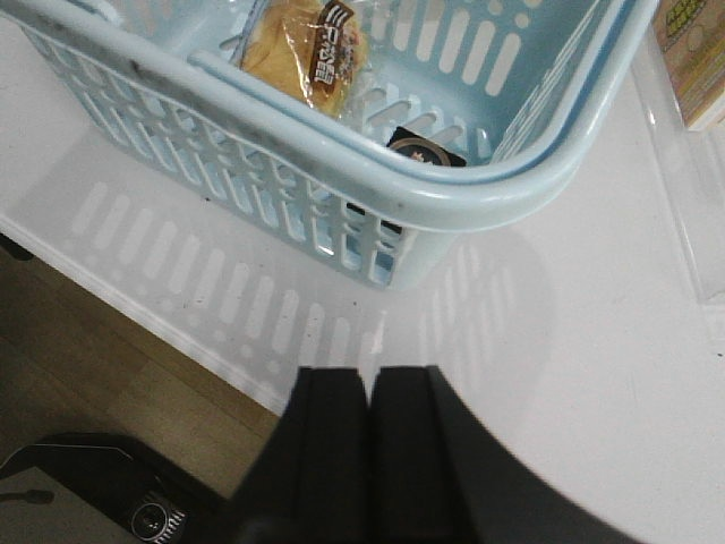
> Which of pixel (51, 290) and pixel (351, 331) is at the greater distance from the camera?
pixel (51, 290)
> From the camera's point of view, is pixel (555, 22) or pixel (355, 136) farther away?
pixel (555, 22)
> How far is pixel (555, 22) from pixel (351, 331)?
22.4 centimeters
> Between pixel (335, 295) and pixel (454, 193), which is at greater depth?
pixel (335, 295)
> Please determine how far apart pixel (335, 295) and pixel (151, 197) are.
14.5 centimeters
> How far back from the lens is pixel (151, 197)?
38.6 centimeters
